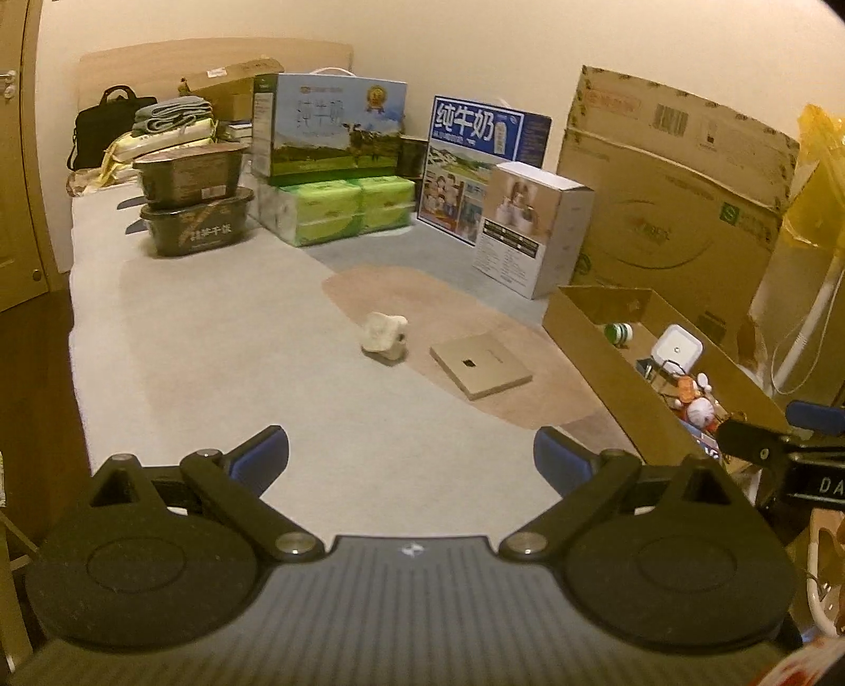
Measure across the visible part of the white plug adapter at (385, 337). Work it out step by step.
Physical size ≈ 5.2 cm
Edge pixels: (360, 334), (406, 341)
Apparent size = sqrt((406 - 360)^2 + (341 - 334)^2) = 47 px
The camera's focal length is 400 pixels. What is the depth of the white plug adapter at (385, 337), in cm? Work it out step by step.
Distance = focal length * physical size / apparent size = 400 * 5.2 / 47 = 44.3 cm
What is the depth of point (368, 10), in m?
1.474
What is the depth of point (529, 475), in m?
0.322
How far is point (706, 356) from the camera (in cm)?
45.3
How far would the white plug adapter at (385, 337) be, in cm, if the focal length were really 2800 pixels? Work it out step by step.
Distance = focal length * physical size / apparent size = 2800 * 5.2 / 47 = 309.8 cm
